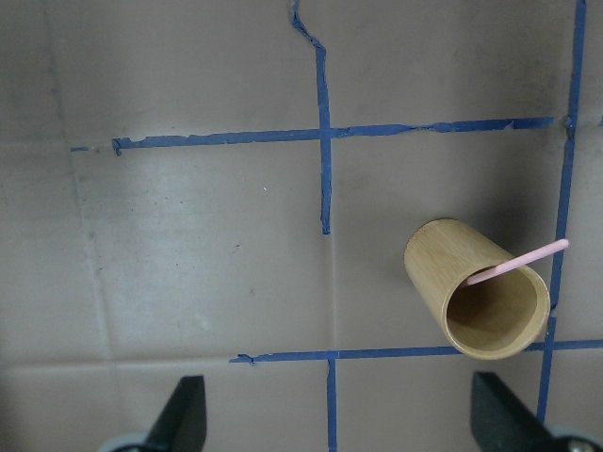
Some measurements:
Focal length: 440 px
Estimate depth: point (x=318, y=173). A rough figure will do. 43 cm.
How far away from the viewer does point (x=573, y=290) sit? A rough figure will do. 46 cm.
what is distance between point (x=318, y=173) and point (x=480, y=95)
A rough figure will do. 17 cm.
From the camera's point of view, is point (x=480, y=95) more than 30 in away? Nope.
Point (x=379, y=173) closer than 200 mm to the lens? Nope.
